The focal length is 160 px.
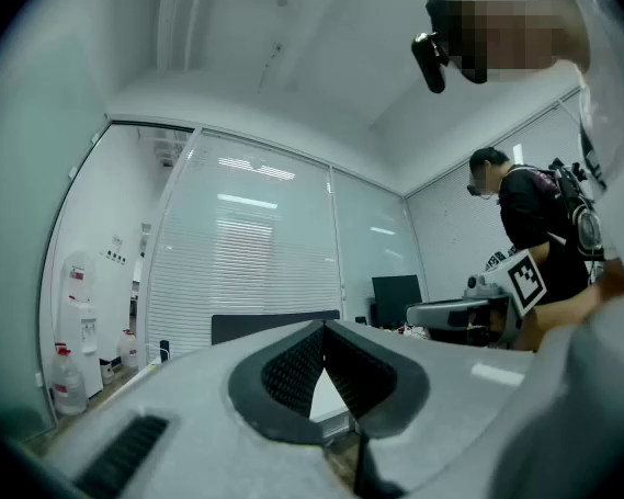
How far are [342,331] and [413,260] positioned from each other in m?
2.120

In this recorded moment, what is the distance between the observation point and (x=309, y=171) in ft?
4.779

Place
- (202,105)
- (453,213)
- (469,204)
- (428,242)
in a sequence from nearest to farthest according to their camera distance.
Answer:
1. (202,105)
2. (469,204)
3. (453,213)
4. (428,242)

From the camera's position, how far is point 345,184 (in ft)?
5.335

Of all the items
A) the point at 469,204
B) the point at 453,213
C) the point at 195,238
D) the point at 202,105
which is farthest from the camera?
the point at 453,213

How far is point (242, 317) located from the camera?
861mm

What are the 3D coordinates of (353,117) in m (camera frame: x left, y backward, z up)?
(-0.672, -2.245, 2.201)

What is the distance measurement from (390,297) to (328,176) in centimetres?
126.5

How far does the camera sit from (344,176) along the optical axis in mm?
1667

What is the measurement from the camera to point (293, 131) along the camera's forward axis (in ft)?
4.926

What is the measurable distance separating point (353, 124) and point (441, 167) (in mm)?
1463

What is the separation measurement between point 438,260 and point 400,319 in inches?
39.98

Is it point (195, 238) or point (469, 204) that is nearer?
point (195, 238)

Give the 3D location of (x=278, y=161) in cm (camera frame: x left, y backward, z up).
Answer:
(30.3, -132.1, 76.0)

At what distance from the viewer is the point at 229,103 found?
3.968ft

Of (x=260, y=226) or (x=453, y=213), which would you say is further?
(x=453, y=213)

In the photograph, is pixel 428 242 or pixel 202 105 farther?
pixel 428 242

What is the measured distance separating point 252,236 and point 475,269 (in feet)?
6.844

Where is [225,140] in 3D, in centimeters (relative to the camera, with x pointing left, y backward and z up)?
(73.6, -114.4, 89.4)

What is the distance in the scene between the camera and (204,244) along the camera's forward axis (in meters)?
0.907

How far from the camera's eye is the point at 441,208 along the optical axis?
1629 millimetres

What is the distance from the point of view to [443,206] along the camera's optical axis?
1600mm

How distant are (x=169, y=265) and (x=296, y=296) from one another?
2.584 feet
